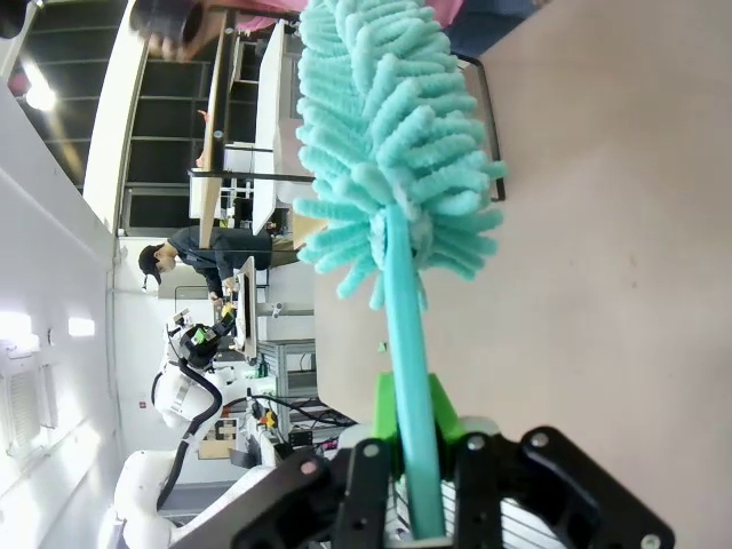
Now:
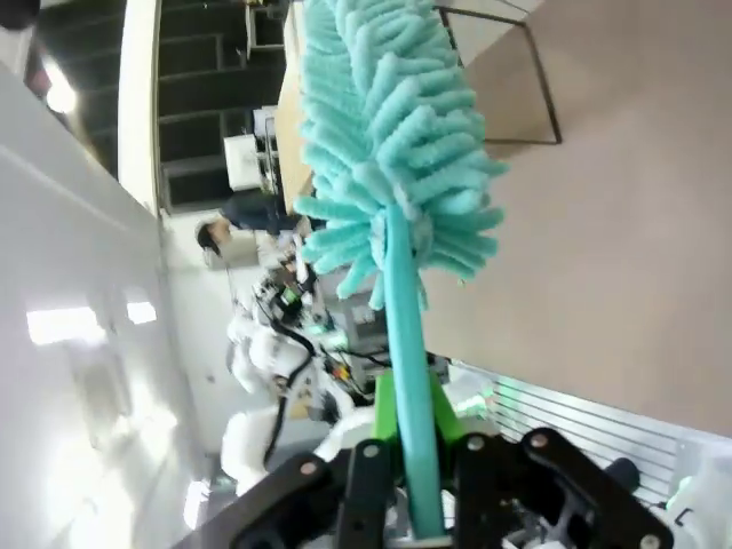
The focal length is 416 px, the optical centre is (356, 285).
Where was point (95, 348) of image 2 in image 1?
[25, 354]
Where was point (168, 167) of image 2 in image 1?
[133, 188]
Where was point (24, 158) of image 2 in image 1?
out of view
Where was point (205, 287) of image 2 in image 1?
[149, 313]
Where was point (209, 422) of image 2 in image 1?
[135, 451]
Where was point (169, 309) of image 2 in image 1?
[111, 328]
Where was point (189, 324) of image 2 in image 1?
[127, 348]
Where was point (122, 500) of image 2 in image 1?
[34, 513]
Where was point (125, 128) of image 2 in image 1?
[98, 139]
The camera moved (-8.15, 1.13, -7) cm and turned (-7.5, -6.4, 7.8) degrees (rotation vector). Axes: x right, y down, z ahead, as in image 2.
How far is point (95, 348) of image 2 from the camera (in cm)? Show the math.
Match in image 1: (25, 354)
Lens distortion: too large to triangulate
Depth: about 284.7 cm
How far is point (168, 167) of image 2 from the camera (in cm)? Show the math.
Match in image 1: (133, 188)
Lens distortion: too large to triangulate
Depth: about 551.9 cm
